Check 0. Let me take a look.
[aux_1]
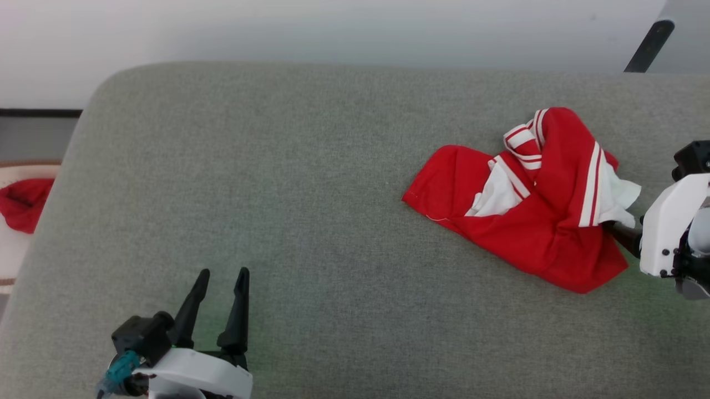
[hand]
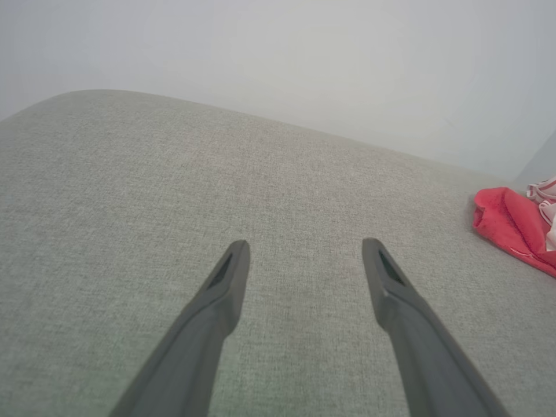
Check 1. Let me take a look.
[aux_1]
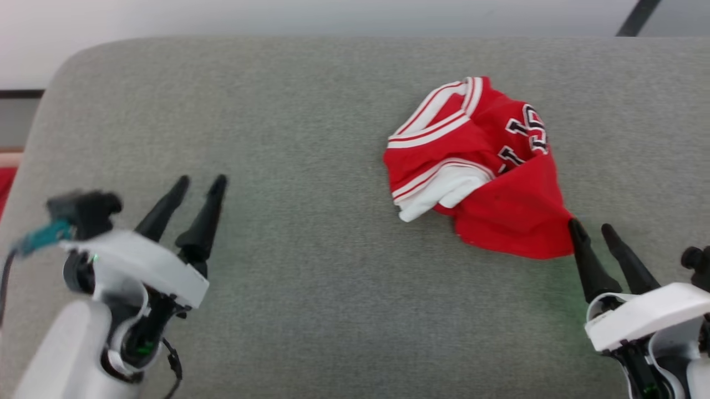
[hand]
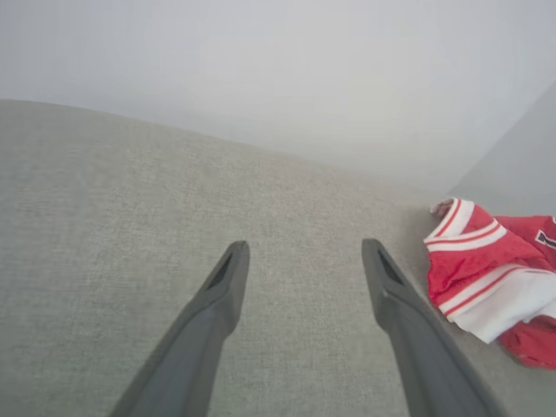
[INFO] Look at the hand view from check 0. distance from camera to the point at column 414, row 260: 218 mm
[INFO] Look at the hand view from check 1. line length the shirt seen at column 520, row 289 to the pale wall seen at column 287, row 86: 452 mm
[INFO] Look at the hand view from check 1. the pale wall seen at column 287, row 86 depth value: 511 mm
